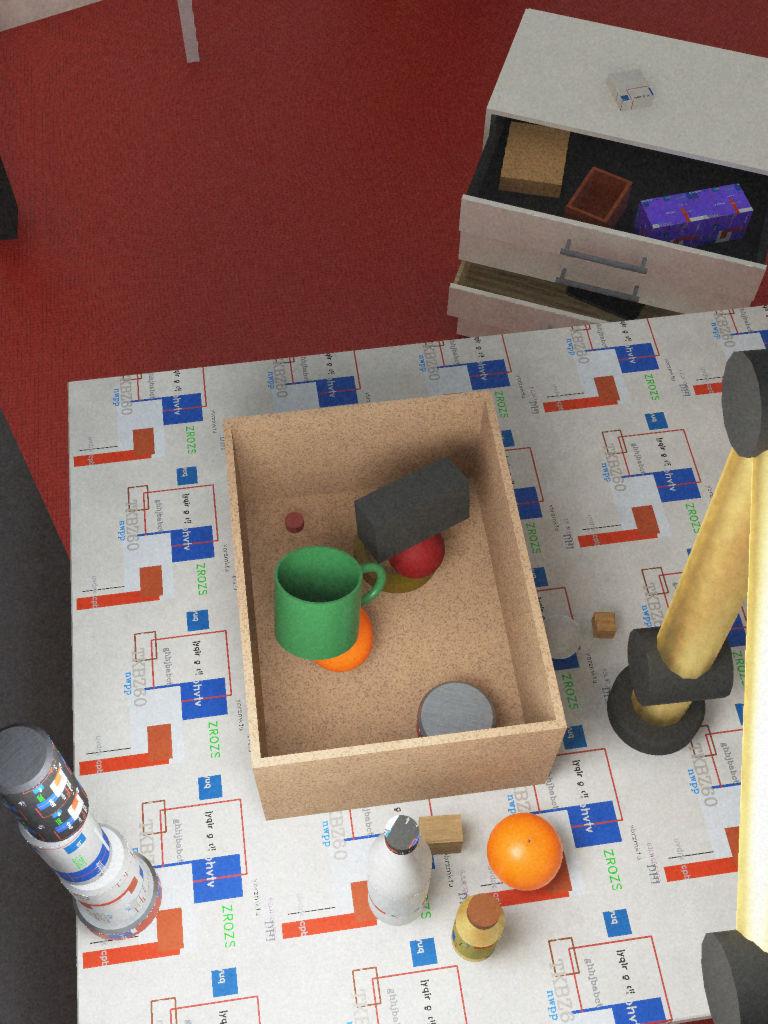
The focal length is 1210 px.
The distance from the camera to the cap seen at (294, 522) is 1.4 m.
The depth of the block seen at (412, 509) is 1.3 m.
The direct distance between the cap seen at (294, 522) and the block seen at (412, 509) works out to 0.2 m.
